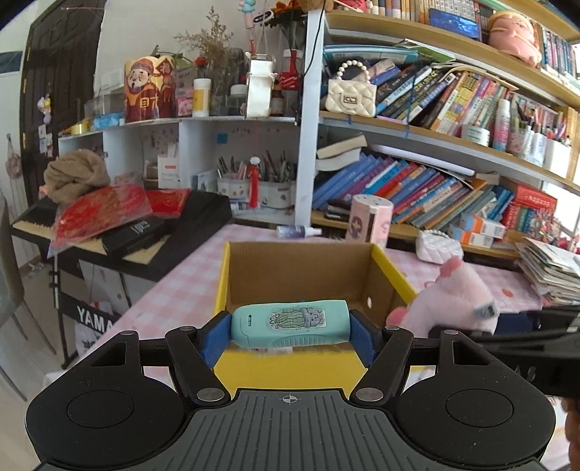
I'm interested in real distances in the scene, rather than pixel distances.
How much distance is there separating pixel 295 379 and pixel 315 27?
0.709 m

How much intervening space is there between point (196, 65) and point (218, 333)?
1016mm

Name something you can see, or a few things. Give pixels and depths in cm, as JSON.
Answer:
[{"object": "small spray bottle", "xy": [297, 230], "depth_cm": 68.8}, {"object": "light teal case", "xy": [290, 325], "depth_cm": 12.6}, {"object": "pink checked cloth", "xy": [181, 290], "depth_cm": 46.4}, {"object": "keyboard", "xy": [152, 239], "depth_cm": 56.9}, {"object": "open yellow cardboard box", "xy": [393, 267], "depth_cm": 35.9}, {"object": "plush", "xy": [453, 300], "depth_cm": 16.4}]

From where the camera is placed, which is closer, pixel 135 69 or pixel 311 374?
pixel 311 374

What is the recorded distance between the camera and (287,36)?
65.7 centimetres

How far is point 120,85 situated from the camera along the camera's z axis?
91.4 cm

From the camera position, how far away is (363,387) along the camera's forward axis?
63 millimetres

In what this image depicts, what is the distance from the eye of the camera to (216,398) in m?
0.058

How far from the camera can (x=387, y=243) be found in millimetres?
748

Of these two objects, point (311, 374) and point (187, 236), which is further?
point (187, 236)

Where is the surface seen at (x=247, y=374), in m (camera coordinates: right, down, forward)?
(-0.040, 0.115, 0.228)

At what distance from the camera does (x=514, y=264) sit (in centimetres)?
63.0

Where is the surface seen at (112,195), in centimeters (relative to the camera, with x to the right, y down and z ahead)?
(-59.3, -18.0, 74.0)

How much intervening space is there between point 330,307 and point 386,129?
0.707m

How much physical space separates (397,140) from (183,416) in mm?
823

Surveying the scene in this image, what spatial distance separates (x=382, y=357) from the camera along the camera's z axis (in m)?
0.077

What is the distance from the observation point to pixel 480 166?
731 mm

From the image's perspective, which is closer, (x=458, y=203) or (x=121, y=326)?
(x=121, y=326)
